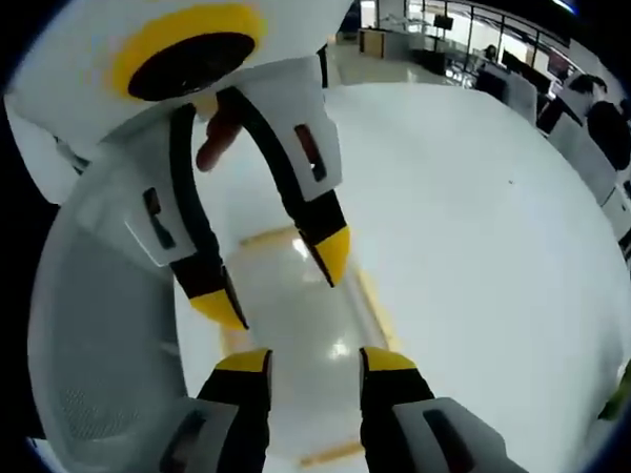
Tell me the distance from the viewpoint to the container at pixel <294, 332>. -> 21.0 cm.
Find the depth of the point at <370, 310>. -> 21.6 cm.
Which is the more faraway one, the point at <430, 115> or the point at <397, 249>? -> The point at <430, 115>.
How much distance lies between the container at pixel <294, 332> and the point at <430, 115>, point to point? -> 56.1 cm.
From the camera's viewpoint, is the point at <479, 254> closer in than the point at <191, 381>? Reply YES or NO. -> NO.
